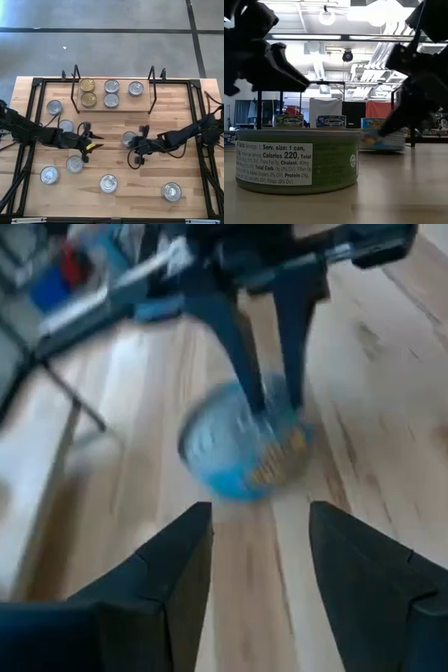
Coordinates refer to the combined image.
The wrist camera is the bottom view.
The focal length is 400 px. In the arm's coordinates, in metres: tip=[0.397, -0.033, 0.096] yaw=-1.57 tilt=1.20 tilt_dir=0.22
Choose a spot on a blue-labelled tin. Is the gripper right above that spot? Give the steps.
Blue-labelled tin: pixel (245, 451)
Spot straight below the gripper: (371, 648)
Offset right in the picture ≈ -0.038 m
Offset up in the picture ≈ 0.106 m
Picture right, in the arm's axes = (cos(yaw), sin(yaw)) = (cos(-1.57), sin(-1.57)) = (0.001, -1.000)
Picture up, in the arm's axes = (-sin(yaw), cos(yaw)) = (1.000, 0.001)
Move = offset right × picture right + offset up × picture up = -0.038 × (0.001, -1.000) + 0.106 × (1.000, 0.001) = (0.106, 0.038) m
Goal = tip + move = (0.397, -0.033) + (0.106, 0.038) = (0.503, 0.005) m
Length of the move = √(0.106² + 0.038²) = 0.113 m
Lined up (within 0.02 m)? 0.113 ≥ 0.02, so no
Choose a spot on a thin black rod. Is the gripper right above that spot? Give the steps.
Thin black rod: pixel (90, 412)
Spot straight below the gripper: (371, 648)
Offset right in the picture ≈ -0.204 m
Offset up in the picture ≈ 0.241 m
Picture right, in the arm's axes = (cos(yaw), sin(yaw)) = (cos(-1.57), sin(-1.57)) = (0.001, -1.000)
Picture up, in the arm's axes = (-sin(yaw), cos(yaw)) = (1.000, 0.001)
Move = offset right × picture right + offset up × picture up = -0.204 × (0.001, -1.000) + 0.241 × (1.000, 0.001) = (0.241, 0.204) m
Goal = tip + move = (0.397, -0.033) + (0.241, 0.204) = (0.638, 0.171) m
Length of the move = √(0.241² + 0.204²) = 0.316 m
Lined up (within 0.02 m)? 0.316 ≥ 0.02, so no
